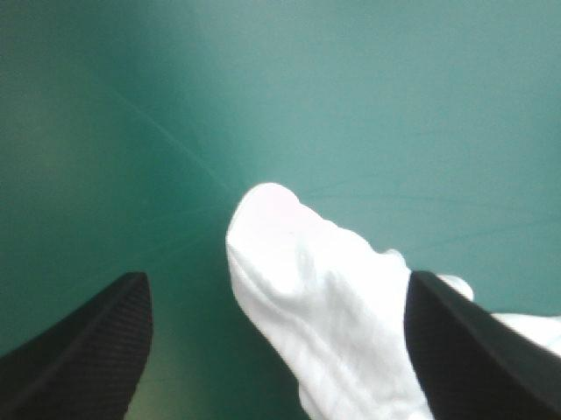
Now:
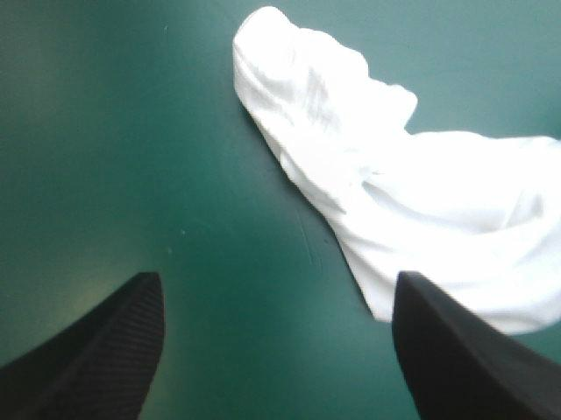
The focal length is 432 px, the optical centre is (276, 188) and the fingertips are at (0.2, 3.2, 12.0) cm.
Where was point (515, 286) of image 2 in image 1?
out of view
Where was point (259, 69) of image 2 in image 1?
[262, 277]
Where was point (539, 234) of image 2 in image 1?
out of view
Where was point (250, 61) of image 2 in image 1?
[250, 266]
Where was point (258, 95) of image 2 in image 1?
[263, 308]
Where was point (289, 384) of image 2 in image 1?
out of view
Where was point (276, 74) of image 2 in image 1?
[285, 283]
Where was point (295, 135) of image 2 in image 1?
[319, 365]
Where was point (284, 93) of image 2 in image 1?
[297, 309]
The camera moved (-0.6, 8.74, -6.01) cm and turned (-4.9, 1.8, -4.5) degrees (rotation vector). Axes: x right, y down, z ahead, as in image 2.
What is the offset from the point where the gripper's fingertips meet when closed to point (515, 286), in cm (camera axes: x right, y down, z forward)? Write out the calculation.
In image 1: out of view, so can't triangulate
Depth ≈ 26.7 cm
Right of the camera ≈ 14.6 cm
Down from the camera ≈ 6.0 cm
From the fingertips = (right, down, depth) - fingertips = (14.6, 6.0, 26.7) - (0.2, 3.2, 12.0) = (14.4, 2.8, 14.7) cm
Would closing now pinch that exact spot? no
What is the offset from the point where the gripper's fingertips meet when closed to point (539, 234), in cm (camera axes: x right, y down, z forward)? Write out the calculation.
In image 1: out of view, so can't triangulate
Depth ≈ 27.0 cm
Right of the camera ≈ 16.2 cm
Down from the camera ≈ 2.8 cm
From the fingertips = (right, down, depth) - fingertips = (16.2, 2.8, 27.0) - (0.2, 3.2, 12.0) = (16.0, -0.4, 15.0) cm
Would closing now pinch that exact spot? no
